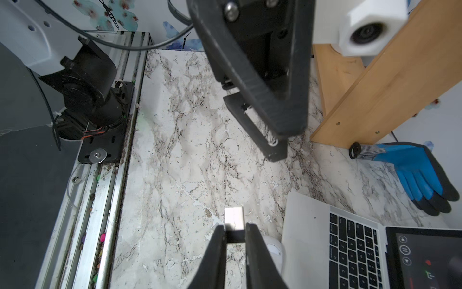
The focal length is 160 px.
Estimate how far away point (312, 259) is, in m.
0.30
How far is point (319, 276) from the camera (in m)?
0.29
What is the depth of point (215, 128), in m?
0.40
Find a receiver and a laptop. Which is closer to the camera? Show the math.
Receiver: at (233, 218), depth ≈ 10.1 cm
Laptop: at (306, 225), depth ≈ 32.1 cm
Depths: 10.1 < 32.1
Closer: receiver
